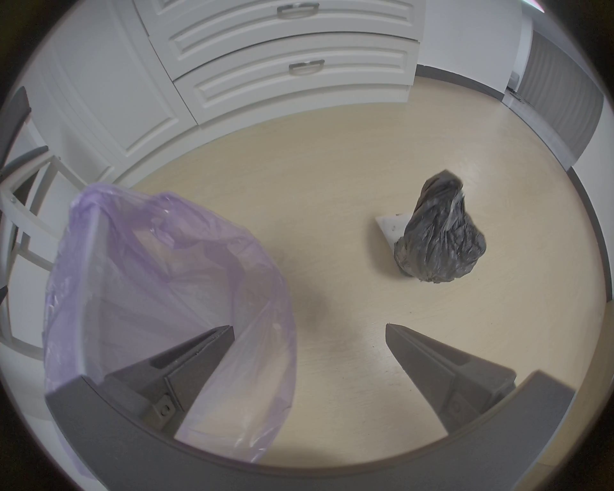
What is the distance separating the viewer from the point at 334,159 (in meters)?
0.369

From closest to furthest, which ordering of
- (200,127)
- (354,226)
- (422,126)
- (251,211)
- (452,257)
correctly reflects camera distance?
(452,257)
(354,226)
(251,211)
(422,126)
(200,127)

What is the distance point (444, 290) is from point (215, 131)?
79.3 cm

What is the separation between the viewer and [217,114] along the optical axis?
425 mm

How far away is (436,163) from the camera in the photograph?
0.331 metres

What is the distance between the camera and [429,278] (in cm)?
15.2

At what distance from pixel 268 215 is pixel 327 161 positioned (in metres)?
0.194

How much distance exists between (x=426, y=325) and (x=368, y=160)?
1.178 feet

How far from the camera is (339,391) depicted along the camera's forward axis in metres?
0.190

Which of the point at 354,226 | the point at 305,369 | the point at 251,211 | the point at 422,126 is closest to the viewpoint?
the point at 305,369

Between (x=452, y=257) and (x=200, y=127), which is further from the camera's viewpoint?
(x=200, y=127)

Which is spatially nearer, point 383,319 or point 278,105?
point 383,319

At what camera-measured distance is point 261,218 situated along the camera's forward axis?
1.075 feet

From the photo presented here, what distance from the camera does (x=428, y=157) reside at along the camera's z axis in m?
0.342

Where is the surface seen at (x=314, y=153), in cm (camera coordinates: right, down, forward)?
(1.9, -23.4, 38.7)

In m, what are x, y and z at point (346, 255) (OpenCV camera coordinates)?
(0.065, 0.016, 0.272)

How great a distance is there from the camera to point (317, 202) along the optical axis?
0.323m

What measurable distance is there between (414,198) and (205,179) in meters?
0.538

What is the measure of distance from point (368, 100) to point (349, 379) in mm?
805

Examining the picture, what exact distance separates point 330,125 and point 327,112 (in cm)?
10.3

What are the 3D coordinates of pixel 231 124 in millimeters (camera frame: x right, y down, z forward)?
(-271, -436, 482)

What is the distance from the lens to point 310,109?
0.496m
